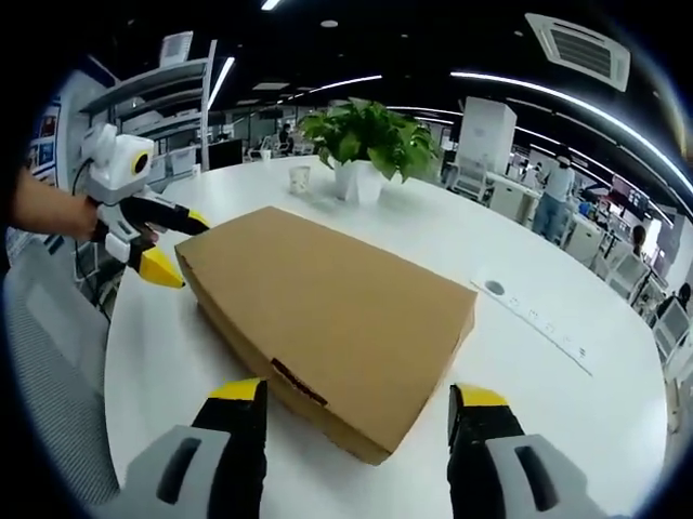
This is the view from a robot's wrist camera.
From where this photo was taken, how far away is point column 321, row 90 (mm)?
4995 millimetres from the camera.
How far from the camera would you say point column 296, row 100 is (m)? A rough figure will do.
I'd estimate 5.10 metres.
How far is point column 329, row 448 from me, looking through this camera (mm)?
The camera is 149 millimetres from point column 329, row 448.
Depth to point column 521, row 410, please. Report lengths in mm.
Roughly 172 millimetres from the viewpoint.
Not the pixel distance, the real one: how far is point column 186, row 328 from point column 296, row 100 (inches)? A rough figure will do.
292 inches
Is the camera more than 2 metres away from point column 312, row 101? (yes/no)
yes
